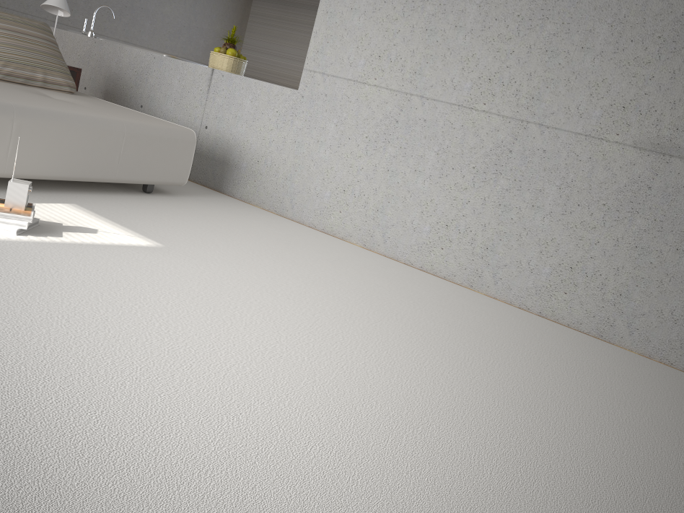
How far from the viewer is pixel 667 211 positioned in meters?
3.75

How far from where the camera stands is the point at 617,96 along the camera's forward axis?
3.83 meters

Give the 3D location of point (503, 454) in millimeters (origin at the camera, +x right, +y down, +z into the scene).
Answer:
(535, 653, 2154)

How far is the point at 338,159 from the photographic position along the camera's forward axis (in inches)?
192

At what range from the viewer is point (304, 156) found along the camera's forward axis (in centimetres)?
505

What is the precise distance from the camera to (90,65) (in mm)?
6305

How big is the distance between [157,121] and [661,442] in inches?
150

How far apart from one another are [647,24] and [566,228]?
4.31 ft

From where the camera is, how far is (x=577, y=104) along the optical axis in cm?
396

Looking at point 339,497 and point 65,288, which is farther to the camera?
point 65,288

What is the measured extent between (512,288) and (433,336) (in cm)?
129

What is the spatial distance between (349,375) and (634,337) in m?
2.26

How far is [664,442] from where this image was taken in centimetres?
263

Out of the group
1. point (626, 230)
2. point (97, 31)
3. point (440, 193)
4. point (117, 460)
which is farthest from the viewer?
point (97, 31)

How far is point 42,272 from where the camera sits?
2.65 m

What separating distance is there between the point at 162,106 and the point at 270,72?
4.69 metres

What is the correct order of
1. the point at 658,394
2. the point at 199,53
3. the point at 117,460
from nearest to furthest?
the point at 117,460 → the point at 658,394 → the point at 199,53

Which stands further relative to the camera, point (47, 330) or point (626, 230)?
point (626, 230)

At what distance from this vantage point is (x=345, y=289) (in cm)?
358

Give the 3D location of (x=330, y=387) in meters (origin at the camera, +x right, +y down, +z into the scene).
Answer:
(-0.04, 0.46, 2.31)

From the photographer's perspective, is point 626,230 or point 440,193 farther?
point 440,193

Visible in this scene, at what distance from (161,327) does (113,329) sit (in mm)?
185

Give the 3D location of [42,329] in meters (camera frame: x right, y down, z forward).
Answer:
(-1.00, 0.24, 2.16)
